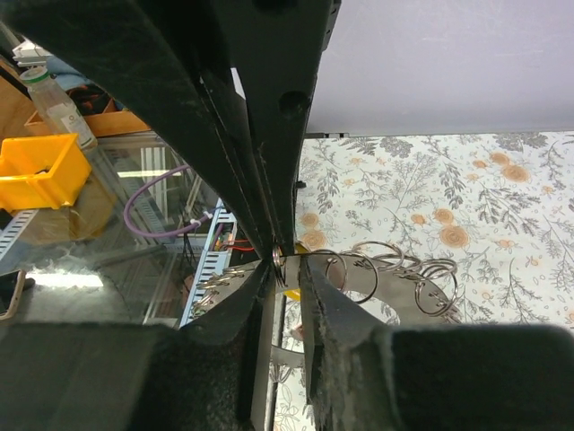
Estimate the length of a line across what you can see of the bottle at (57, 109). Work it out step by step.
Real size: about 6.5 cm
Edge pixels: (43, 119), (72, 100)
Size in the image = sqrt((72 - 43)^2 + (119 - 100)^2) = 35 px
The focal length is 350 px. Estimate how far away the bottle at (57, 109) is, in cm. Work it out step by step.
Distance from the camera = focal length * real size / size in the image = 350 * 6.5 / 35 = 65.0 cm
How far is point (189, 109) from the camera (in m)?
0.08
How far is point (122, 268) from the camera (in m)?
0.53
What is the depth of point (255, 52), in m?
0.07
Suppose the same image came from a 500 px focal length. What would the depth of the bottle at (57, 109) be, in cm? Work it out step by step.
Distance from the camera = focal length * real size / size in the image = 500 * 6.5 / 35 = 92.9 cm
